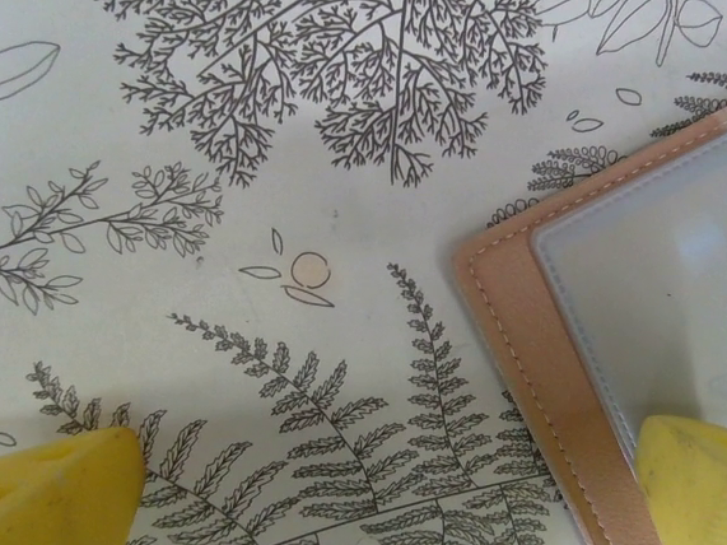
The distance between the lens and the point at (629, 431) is 3.8 inches.
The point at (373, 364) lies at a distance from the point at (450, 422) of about 0.8 inches.
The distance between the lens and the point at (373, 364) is 3.9 inches.
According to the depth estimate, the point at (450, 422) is 3.9 inches from the camera.
